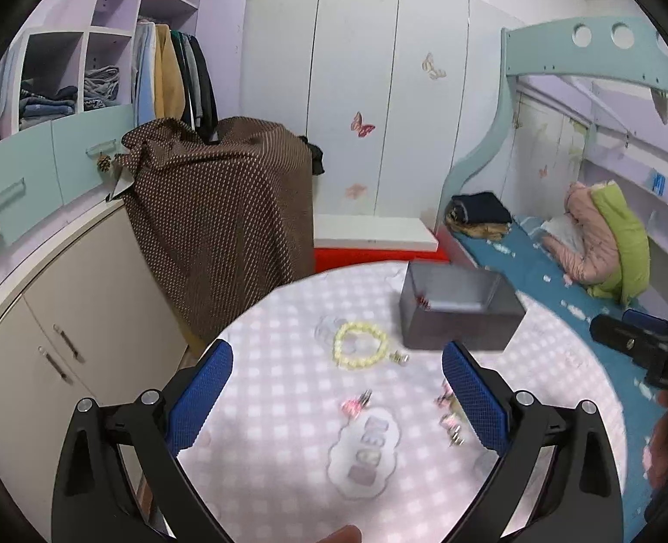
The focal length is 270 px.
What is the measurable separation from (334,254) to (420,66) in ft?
3.450

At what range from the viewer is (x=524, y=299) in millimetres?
371

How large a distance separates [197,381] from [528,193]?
1.872 meters

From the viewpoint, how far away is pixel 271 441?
196mm

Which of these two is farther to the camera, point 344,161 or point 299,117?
point 344,161

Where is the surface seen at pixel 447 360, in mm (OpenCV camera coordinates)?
(49, 39, 103)

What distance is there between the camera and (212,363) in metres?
0.091

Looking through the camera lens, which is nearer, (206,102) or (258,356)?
(258,356)

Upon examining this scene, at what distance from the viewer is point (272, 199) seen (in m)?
0.614

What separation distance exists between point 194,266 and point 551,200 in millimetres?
2057

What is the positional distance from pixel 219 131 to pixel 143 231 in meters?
0.656

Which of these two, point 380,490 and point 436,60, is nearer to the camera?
point 380,490

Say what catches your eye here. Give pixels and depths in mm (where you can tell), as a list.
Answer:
- yellow bead bracelet [359,345]
- clips [356,405]: 234 mm
- round bench [294,422]: 215 mm

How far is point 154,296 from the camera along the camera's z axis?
762 millimetres

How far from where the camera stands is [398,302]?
1.198 ft

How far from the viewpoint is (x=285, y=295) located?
0.367m

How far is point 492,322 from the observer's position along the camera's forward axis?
0.255 meters

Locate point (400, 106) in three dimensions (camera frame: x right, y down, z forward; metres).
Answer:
(0.330, -0.820, 1.112)
